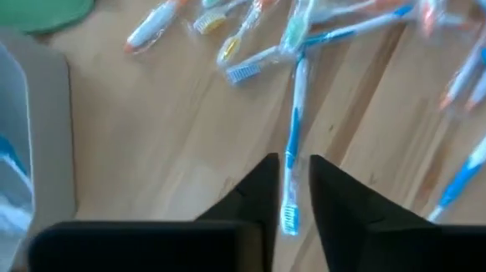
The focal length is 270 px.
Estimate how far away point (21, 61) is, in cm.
20.1
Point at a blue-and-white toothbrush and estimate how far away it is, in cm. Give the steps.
Location: (289, 206)
Opposite edges: (288, 234), (300, 54)
Span in the image = √((300 − 288)² + (234 − 54)²) = 180 px
True span ≈ 17.8 cm
Depth = focal length × true span / span in the image = 270 × 17.8 / 180 = 26.7 cm
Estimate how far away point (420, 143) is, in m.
0.281
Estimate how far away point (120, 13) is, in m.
0.258
